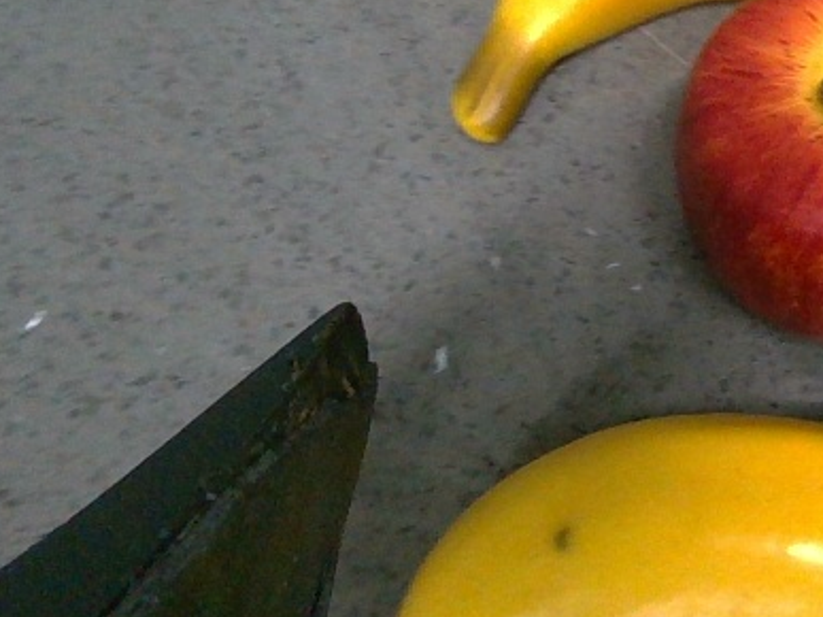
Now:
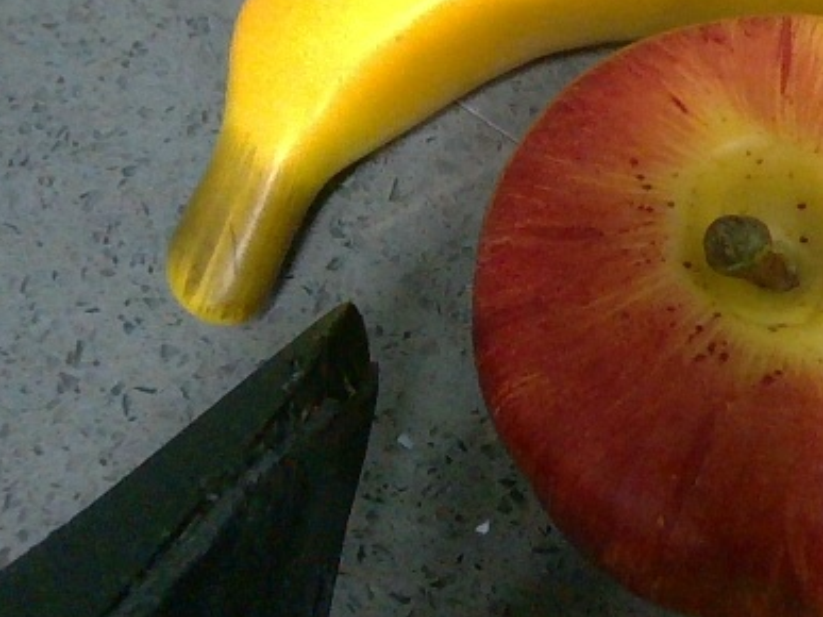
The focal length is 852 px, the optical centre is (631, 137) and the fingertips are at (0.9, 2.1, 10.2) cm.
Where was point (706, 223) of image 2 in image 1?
[822, 78]
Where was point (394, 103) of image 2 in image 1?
[604, 16]
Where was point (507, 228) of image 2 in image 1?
[710, 68]
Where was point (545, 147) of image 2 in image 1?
[734, 30]
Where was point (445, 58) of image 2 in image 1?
out of view
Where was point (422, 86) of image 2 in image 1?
[624, 8]
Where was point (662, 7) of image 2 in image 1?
out of view
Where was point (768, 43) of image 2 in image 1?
out of view
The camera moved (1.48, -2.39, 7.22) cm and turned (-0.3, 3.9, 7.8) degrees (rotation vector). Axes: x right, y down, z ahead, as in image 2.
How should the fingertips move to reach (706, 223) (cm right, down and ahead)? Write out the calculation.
Match in image 1: (822, 78)
Lens distortion: small
Corrected for the turn = (822, 78) rotated by (0.3, -3.9, -7.8) degrees = (752, 53)
Parallax in y = 53 - 223 = -170 px
Pixels from centre = 53 - 137 = -84 px
Depth = (focal length * move down - pixels from centre * move ahead) / parallax = (852 * (-2.39) - (-84) * 7.22) / (-170) = (-2036.28 - (-606.48)) / (-170) = -1429.8 / (-170) = 8.4 cm
Right of the camera = (x - centre x) * depth / focal length = (706 - 631) * 8.4 / 852 = 0.7 cm
Down from the camera = (y - centre y) * depth / focal length = (223 - 137) * 8.4 / 852 = 0.8 cm
Offset = (right, down, depth) - fingertips = (0.7, 0.8, 8.4) - (0.9, 2.1, 10.2) = (-0.2, -1.3, -1.8) cm
Would the fingertips close on that exact spot? no
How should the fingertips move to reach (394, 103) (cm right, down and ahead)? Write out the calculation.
Match in image 1: (604, 16)
Lens distortion: small
Corrected for the turn = (604, 16) rotated by (0.3, -3.9, -7.8) degrees = (529, 20)
Parallax in x = 529 - 394 = 135 px
Pixels from centre = 529 - 631 = -102 px
Depth = (focal length * move right - pixels from centre * move ahead) / parallax = (852 * 1.48 - (-102) * 7.22) / 135 = (1260.96 - (-736.44)) / 135 = 1997.4 / 135 = 14.8 cm
Right of the camera = (x - centre x) * depth / focal length = (394 - 631) * 14.8 / 852 = -4.1 cm
Down from the camera = (y - centre y) * depth / focal length = (103 - 137) * 14.8 / 852 = -0.6 cm
Offset = (right, down, depth) - fingertips = (-4.1, -0.6, 14.8) - (0.9, 2.1, 10.2) = (-5.0, -2.7, 4.6) cm
Would the fingertips close on that exact spot? no
